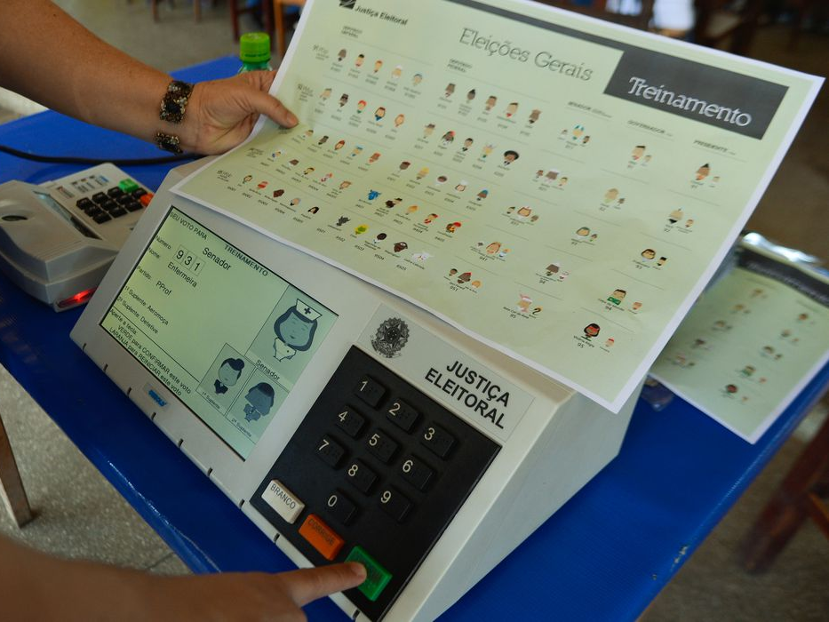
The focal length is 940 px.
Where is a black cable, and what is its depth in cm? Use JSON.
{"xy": [75, 159], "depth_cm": 124.5}
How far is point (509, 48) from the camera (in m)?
0.833
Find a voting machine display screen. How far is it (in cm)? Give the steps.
Pixel: (219, 334)
Edge pixels: (145, 251), (282, 402)
Apparent size = sqrt((282 - 145)^2 + (402 - 251)^2) = 204 px
Physical size: about 18.6 cm
Depth = focal length * physical size / apparent size = 940 * 18.6 / 204 = 85.7 cm
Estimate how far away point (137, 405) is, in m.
0.900
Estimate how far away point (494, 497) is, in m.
0.714
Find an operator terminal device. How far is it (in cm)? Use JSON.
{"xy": [60, 230], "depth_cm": 102.8}
